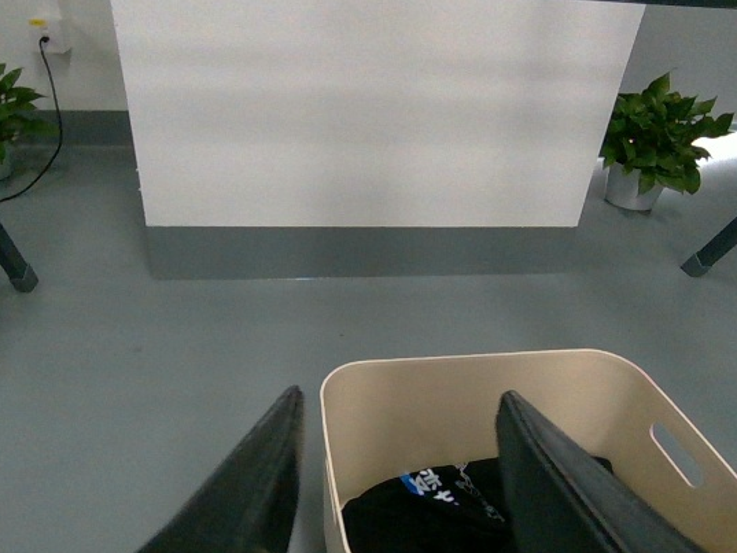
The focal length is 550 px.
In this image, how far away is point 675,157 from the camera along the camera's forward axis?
1562 millimetres

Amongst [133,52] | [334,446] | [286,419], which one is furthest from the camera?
[133,52]

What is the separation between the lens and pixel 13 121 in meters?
1.390

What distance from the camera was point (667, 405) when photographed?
0.566 meters

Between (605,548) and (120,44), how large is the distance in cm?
98.7

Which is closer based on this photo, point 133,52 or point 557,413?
point 557,413

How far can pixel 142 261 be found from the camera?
117.9 cm

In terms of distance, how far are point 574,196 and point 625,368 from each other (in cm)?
64.4

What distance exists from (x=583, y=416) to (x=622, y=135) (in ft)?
3.901

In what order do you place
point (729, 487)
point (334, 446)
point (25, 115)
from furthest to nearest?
point (25, 115)
point (334, 446)
point (729, 487)

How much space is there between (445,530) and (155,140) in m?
0.779

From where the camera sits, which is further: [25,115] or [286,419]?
[25,115]

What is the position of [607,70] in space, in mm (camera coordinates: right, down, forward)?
(439, -378, 1043)

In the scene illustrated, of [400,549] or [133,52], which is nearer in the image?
[400,549]

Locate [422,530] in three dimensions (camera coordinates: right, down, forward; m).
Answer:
(0.061, 0.288, 0.608)

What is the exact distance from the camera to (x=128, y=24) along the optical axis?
2.792 ft

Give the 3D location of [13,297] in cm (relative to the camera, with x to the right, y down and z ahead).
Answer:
(-68.6, 3.9, 101.9)

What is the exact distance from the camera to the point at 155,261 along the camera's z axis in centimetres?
108.5

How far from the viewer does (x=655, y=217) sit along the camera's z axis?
1.648m

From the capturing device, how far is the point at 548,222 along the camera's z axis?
47.78 inches

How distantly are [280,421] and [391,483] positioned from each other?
2.050 ft

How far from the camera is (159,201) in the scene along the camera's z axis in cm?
101.3

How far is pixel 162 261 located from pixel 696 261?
1221mm
